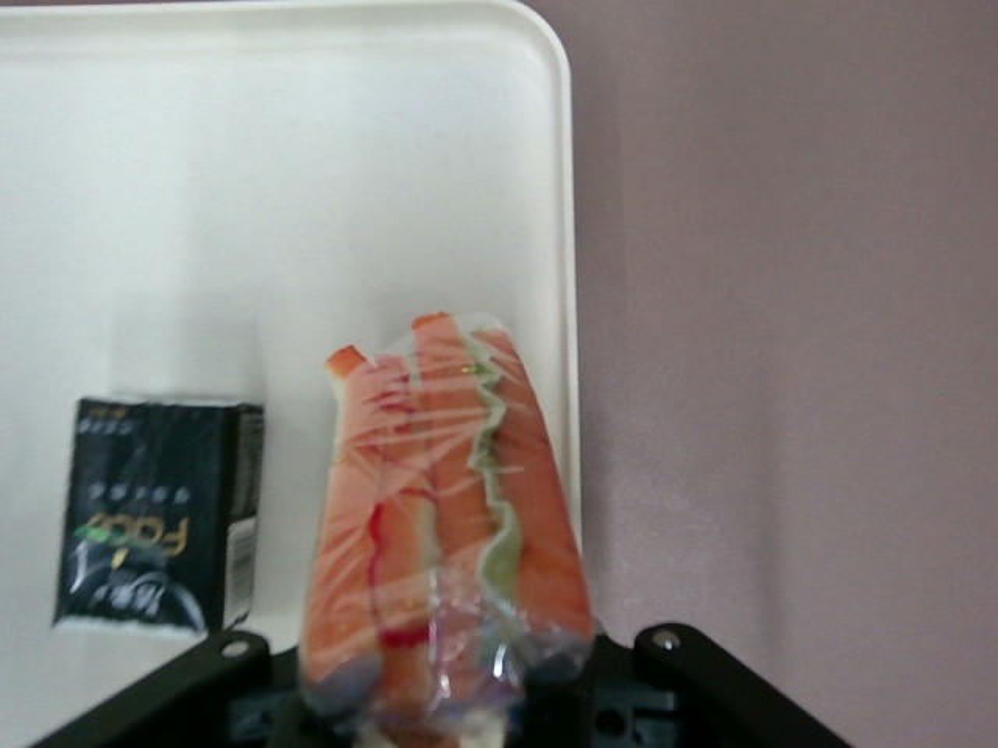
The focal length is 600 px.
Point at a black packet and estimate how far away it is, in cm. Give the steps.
Position in the image: (150, 516)
Opposite edges: (151, 627), (165, 403)
Apparent span = sqrt((165 - 151)**2 + (627 - 403)**2) = 224 px
Actual span ~ 6.7 cm
Depth = focal length * actual span / apparent span = 600 * 6.7 / 224 = 17.9 cm
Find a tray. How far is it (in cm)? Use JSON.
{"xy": [234, 186], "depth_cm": 22.4}
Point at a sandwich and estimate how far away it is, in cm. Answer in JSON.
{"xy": [445, 516], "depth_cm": 9.6}
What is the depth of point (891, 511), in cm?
21.0
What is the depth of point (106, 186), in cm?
22.6
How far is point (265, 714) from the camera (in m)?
0.091
